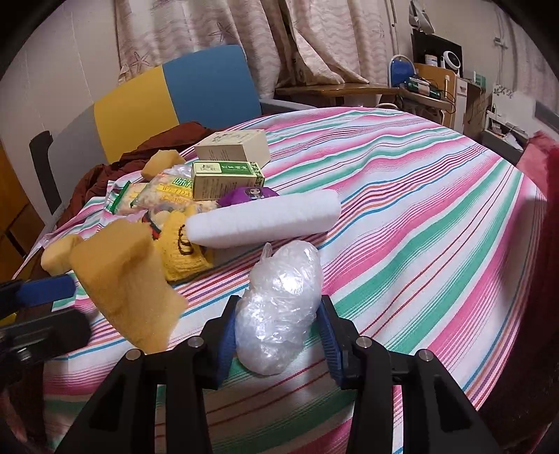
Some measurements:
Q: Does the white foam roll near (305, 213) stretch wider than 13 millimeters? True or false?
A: True
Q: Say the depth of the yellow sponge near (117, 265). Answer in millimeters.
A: 86 millimeters
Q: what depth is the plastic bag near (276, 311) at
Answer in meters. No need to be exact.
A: 0.09 meters
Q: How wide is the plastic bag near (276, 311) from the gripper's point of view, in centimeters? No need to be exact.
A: 4 centimeters
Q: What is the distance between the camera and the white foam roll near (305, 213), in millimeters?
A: 123 millimeters
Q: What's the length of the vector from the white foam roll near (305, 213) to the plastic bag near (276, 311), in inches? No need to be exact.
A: 2 inches
